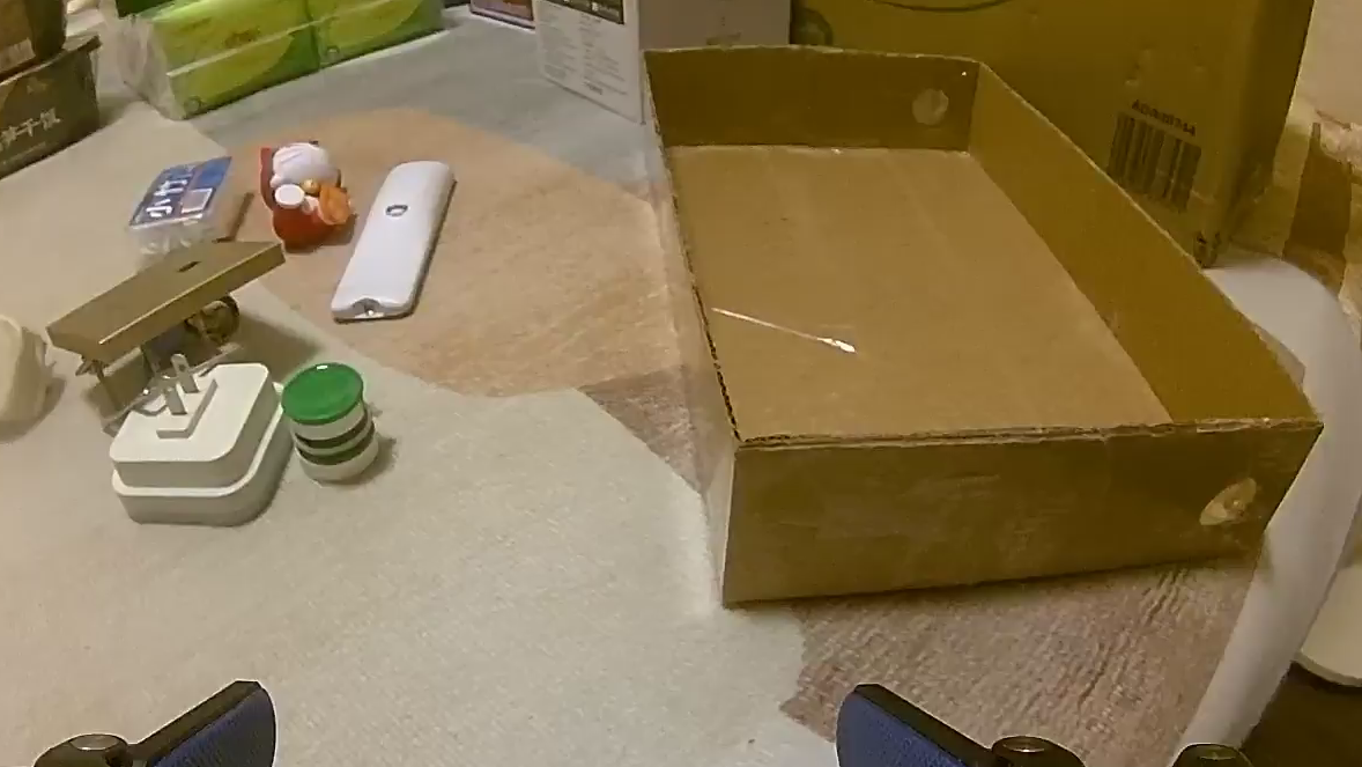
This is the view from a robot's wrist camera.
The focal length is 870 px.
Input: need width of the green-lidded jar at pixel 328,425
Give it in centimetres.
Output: approximately 2.9 centimetres
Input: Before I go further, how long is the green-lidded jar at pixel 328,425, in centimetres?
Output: approximately 4.3 centimetres
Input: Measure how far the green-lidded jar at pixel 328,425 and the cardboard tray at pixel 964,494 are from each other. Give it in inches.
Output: approximately 8.1 inches
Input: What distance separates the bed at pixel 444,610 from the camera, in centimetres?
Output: approximately 26.6 centimetres
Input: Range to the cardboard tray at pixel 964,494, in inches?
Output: approximately 8.7 inches
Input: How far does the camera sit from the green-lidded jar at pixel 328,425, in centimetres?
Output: approximately 29.1 centimetres
